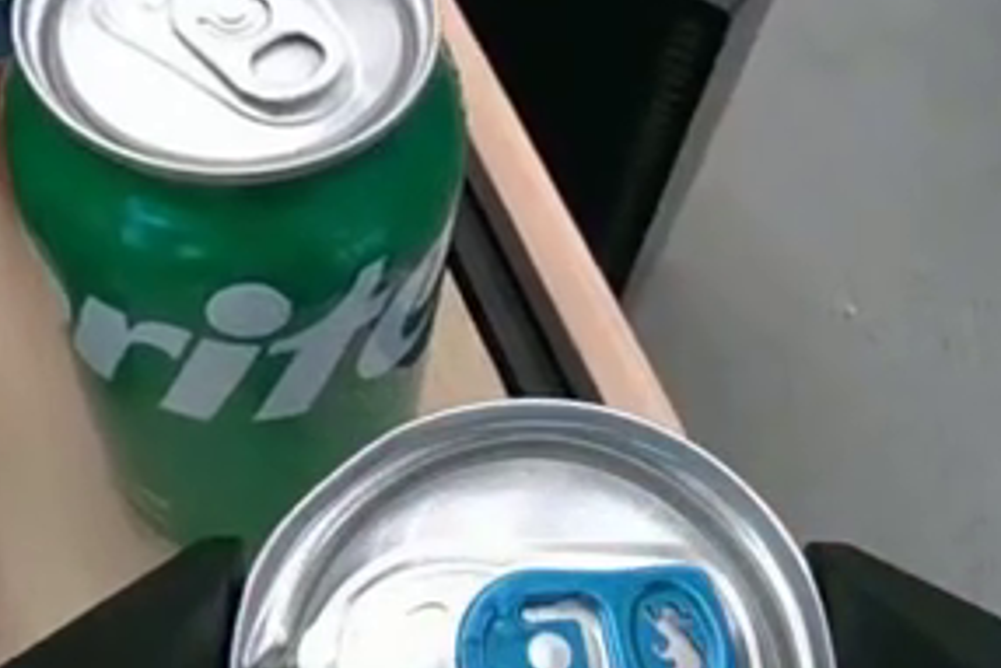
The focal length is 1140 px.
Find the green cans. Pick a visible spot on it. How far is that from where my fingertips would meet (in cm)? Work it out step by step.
Where the fingertips would meet: at (528, 592), depth ~ 10.9 cm
Green cans: at (232, 180), depth ~ 13.4 cm
Ahead = object depth - fingertip depth = 13.4 - 10.9 = 2.5 cm
Right of the fingertips ~ -3.3 cm
Down from the fingertips ~ -4.4 cm
Distance = sqrt(ahead**2 + right**2 + down**2) = sqrt(2.5**2 + (-3.3)**2 + (-4.4)**2) = 6.0 cm
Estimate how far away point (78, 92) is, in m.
0.139
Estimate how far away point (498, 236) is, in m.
0.306
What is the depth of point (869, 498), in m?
1.270
